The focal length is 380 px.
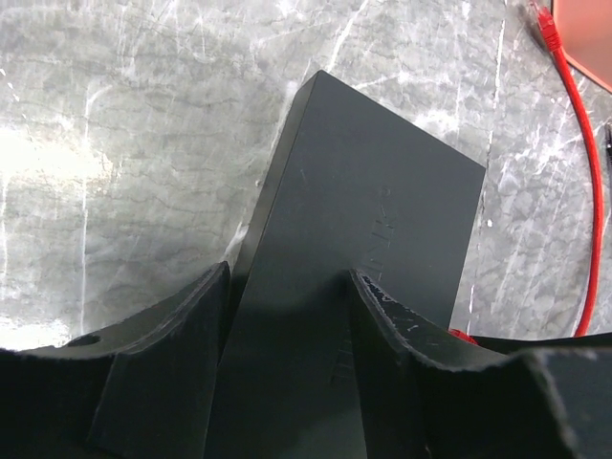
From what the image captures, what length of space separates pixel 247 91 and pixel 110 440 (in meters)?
0.138

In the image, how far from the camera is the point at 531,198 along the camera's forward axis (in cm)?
26.9

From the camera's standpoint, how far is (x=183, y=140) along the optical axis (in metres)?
0.149

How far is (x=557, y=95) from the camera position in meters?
0.285

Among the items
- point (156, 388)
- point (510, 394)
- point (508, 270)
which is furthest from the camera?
point (508, 270)

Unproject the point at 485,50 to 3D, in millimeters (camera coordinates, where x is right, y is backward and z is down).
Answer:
(118, -241, -118)

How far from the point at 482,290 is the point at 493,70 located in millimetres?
146

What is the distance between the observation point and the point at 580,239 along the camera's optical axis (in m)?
0.304

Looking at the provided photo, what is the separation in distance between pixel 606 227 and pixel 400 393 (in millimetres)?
359

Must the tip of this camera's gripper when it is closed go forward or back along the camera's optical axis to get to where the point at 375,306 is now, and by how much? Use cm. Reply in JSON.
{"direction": "back", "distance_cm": 4.7}

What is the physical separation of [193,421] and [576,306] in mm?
322

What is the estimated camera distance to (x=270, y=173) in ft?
0.524

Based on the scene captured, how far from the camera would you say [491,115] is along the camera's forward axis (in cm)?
24.5

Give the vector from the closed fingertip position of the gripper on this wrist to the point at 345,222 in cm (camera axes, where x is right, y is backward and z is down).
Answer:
(2.3, -0.6, -2.2)

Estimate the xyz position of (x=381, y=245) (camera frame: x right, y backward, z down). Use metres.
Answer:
(0.033, -0.163, 0.006)

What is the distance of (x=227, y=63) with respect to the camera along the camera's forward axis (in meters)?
0.157

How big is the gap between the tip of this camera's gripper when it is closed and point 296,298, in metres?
0.009

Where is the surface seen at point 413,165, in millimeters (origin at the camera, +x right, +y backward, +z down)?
(50, -171, -30)

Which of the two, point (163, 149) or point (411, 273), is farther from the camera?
point (411, 273)

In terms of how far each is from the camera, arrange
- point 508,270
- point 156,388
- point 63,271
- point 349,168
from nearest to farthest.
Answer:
point 156,388 → point 63,271 → point 349,168 → point 508,270

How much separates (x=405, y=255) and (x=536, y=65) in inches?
8.17

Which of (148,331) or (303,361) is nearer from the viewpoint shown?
(148,331)

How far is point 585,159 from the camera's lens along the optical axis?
307mm

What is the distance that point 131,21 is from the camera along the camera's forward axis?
0.456 ft

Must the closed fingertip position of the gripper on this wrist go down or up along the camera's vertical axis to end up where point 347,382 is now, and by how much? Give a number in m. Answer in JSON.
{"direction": "down", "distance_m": 0.045}

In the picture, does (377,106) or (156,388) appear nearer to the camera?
(156,388)

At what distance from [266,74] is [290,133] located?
33 millimetres
